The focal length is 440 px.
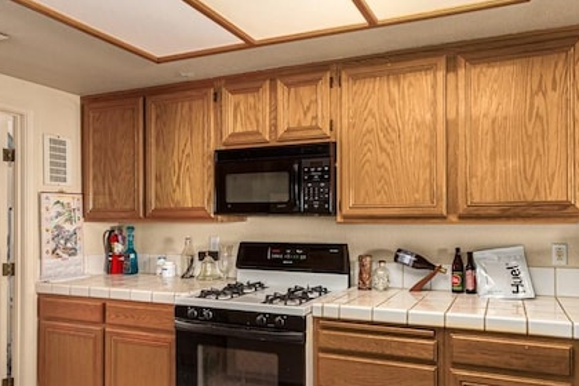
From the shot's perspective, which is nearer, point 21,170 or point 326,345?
point 326,345

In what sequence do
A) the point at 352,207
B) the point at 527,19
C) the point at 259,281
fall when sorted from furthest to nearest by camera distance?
the point at 259,281, the point at 352,207, the point at 527,19

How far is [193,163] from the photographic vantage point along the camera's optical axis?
111 inches

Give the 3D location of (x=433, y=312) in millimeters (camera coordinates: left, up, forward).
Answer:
(-627, -517, 1809)

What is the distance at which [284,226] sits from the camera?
2.80 m

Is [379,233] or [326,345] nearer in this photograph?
[326,345]

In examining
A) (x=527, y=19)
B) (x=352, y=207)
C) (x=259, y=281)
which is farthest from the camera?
(x=259, y=281)

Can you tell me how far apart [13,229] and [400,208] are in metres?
2.46

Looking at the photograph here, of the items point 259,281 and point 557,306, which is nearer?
point 557,306

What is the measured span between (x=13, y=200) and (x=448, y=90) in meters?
2.75

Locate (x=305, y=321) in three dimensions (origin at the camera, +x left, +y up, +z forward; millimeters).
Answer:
(-80, -609, 2026)

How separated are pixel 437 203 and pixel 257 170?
1049 mm

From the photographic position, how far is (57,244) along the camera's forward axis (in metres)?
3.08

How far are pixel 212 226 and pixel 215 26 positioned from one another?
144cm

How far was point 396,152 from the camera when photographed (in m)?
2.20

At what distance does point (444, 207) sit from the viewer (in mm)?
2083

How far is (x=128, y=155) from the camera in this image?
10.1ft

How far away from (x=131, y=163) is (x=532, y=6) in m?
2.49

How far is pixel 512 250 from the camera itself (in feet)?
7.00

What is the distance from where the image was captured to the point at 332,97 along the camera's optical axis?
2.39 m

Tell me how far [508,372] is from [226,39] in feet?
6.38

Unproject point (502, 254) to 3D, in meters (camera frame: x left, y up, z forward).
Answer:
(-1.11, -0.32, 2.15)

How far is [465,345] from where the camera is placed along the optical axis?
1.73 meters
